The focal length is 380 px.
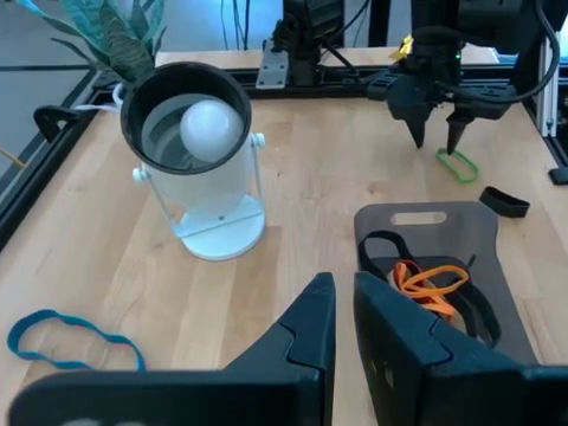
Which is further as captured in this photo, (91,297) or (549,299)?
(91,297)

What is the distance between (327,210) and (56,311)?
0.325 meters

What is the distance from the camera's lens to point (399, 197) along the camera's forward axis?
49.2 cm

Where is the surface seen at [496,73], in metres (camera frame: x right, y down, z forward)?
(0.370, -0.242, 0.644)

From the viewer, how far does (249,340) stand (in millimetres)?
381

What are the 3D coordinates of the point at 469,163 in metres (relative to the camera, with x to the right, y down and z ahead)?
(0.260, -0.069, 0.522)

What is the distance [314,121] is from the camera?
61.7cm

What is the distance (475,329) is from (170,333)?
11.70 inches

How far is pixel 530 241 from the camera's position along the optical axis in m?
0.427

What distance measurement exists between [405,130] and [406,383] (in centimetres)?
56.5

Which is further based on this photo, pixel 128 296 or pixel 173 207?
pixel 173 207

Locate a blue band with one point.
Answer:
[72,341]

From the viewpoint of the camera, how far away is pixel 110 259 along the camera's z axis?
0.463 meters

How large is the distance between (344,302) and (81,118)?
0.525 m

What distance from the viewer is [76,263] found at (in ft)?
1.526

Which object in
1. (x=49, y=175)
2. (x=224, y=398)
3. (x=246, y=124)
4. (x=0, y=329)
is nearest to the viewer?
(x=224, y=398)

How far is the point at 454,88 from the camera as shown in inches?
17.62

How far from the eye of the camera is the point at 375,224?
1.262 feet
